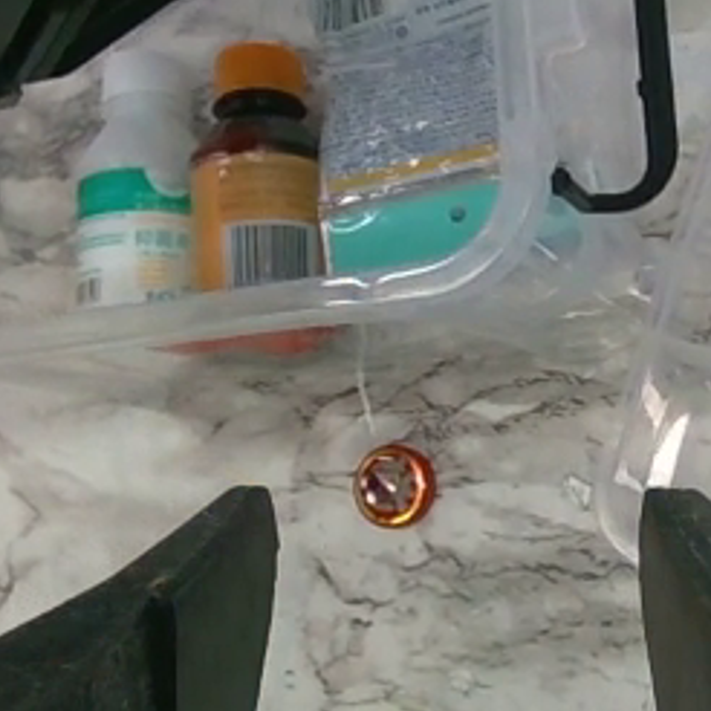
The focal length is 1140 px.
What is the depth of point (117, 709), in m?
0.085
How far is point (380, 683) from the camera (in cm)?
35.6
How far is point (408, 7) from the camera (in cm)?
32.5
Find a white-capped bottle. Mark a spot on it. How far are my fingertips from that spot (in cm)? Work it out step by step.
Where the fingertips would meet: pixel (456, 509), depth ≈ 14.9 cm
White-capped bottle: pixel (134, 169), depth ≈ 36.2 cm
Forward = object depth - fingertip depth = 36.2 - 14.9 = 21.3 cm
Right of the fingertips ≈ -11.2 cm
Down from the fingertips ≈ -8.2 cm
Distance = √(forward² + right² + down²) = √(21.3² + (-11.2)² + (-8.2)²) = 25.4 cm
